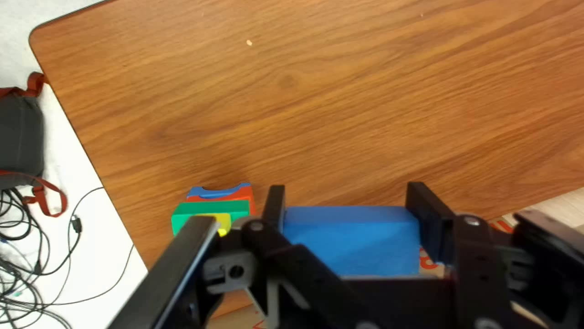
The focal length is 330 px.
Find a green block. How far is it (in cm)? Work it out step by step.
Location: (234, 207)
Edges: (171, 220), (249, 202)
Apparent size = √((249 − 171)² + (220 − 202)²) = 80 px
Actual size ≈ 6.2 cm
Depth = focal length × actual size / apparent size = 330 × 6.2 / 80 = 25.6 cm
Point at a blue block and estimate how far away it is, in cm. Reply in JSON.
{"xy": [362, 239], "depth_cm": 14.1}
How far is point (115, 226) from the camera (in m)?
1.09
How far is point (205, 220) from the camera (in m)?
0.12
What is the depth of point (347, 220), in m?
0.14
